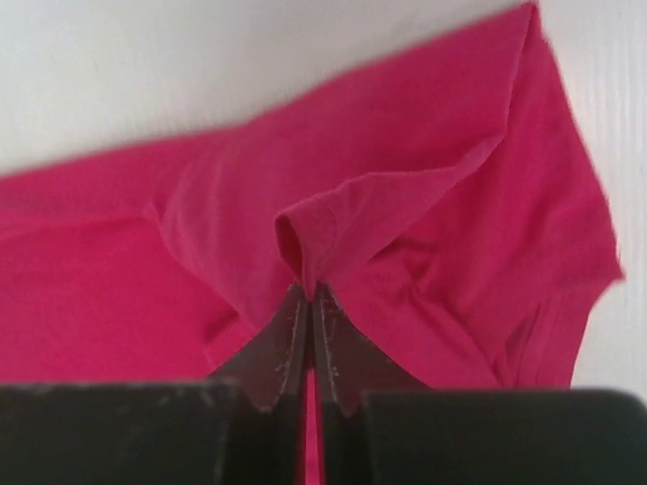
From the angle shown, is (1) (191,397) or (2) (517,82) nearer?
(1) (191,397)

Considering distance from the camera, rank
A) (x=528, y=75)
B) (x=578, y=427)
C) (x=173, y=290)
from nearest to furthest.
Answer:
(x=578, y=427) < (x=528, y=75) < (x=173, y=290)

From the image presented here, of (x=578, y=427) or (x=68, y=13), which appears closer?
(x=578, y=427)

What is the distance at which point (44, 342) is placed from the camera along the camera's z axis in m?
0.302

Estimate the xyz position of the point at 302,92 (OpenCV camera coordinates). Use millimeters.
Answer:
(-11, -78, 250)

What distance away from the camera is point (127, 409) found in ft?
0.105

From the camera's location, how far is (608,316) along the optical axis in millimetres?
259

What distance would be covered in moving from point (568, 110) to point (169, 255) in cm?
22.4

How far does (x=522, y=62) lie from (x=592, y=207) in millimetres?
79

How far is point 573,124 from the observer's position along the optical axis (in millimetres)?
236

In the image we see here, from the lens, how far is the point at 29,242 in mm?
284

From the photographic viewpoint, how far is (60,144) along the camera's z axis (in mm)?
281

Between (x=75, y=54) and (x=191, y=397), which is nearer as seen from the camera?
(x=191, y=397)

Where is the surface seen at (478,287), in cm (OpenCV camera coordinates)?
(8.0, 2.3, 25.4)

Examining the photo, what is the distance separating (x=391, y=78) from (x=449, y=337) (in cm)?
13.7

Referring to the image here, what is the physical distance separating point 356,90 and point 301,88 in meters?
0.029

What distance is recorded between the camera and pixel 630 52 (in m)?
0.225

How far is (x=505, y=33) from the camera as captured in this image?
0.228 metres

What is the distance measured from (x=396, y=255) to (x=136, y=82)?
0.169 m

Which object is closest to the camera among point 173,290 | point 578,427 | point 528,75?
point 578,427

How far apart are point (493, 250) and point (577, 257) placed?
1.59 inches

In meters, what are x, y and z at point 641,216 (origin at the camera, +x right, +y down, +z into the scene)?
(0.159, -0.013, 0.244)

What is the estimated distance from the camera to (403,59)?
24.0 centimetres
